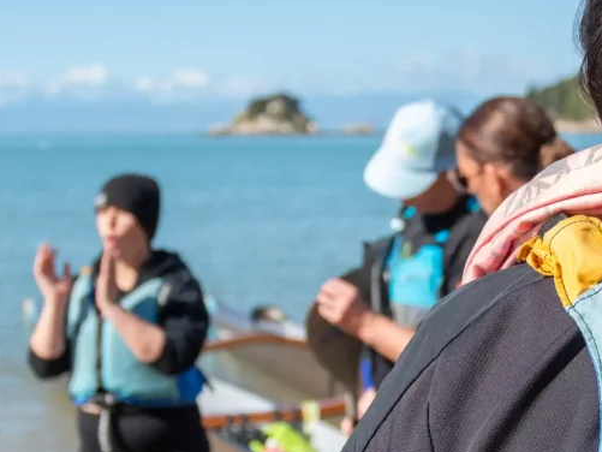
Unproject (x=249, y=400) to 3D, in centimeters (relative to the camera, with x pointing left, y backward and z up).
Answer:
(37, -909, -126)

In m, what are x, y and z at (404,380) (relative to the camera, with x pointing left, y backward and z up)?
(-0.10, -1.22, -0.15)

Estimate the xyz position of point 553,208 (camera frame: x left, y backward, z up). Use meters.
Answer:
(-0.25, -1.26, 0.02)

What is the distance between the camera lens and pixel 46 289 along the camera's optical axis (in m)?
4.32

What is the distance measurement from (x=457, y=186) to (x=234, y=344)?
660cm

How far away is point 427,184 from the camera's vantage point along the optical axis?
13.4 ft

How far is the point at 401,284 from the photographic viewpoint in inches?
158

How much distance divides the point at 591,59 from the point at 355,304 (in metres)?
2.43

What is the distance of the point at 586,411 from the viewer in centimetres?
113

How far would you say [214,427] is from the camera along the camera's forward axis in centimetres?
699

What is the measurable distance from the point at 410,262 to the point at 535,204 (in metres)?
2.75

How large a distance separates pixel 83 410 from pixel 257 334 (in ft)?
19.9

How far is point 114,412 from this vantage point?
163 inches

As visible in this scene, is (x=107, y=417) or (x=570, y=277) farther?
(x=107, y=417)

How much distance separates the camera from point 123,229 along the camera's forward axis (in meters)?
4.21

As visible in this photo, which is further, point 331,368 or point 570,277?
point 331,368

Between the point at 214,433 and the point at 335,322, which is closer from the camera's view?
the point at 335,322

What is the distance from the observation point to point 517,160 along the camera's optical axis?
3628 mm

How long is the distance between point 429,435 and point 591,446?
155mm

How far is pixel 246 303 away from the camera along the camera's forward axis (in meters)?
23.6

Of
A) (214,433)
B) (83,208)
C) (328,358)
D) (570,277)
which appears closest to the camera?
(570,277)

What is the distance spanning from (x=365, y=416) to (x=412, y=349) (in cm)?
8

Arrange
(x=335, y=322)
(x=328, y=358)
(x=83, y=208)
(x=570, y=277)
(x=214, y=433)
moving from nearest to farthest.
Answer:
(x=570, y=277) → (x=335, y=322) → (x=328, y=358) → (x=214, y=433) → (x=83, y=208)
